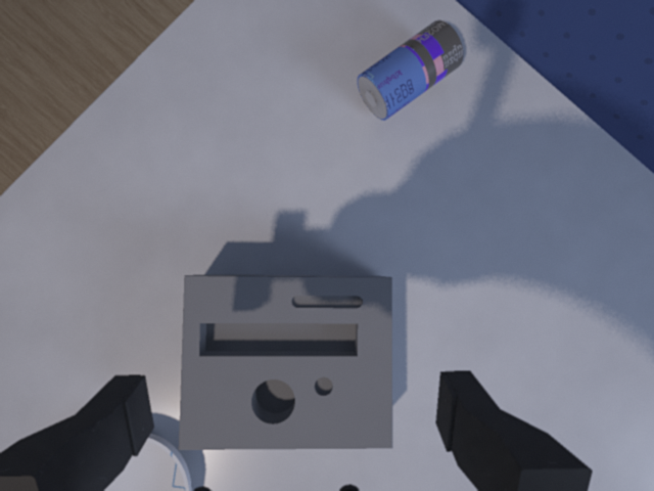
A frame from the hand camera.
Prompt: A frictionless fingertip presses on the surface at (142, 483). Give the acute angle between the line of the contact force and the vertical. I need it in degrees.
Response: about 0°

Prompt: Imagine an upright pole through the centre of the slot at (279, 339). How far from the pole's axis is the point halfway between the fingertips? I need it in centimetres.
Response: about 1.5 centimetres

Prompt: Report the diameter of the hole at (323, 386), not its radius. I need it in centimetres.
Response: about 1.0 centimetres

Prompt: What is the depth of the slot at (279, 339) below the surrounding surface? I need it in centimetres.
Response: about 1.3 centimetres

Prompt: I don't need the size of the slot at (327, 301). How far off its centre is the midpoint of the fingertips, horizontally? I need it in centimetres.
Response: about 3.3 centimetres

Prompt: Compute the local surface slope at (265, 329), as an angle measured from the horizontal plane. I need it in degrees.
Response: about 0°

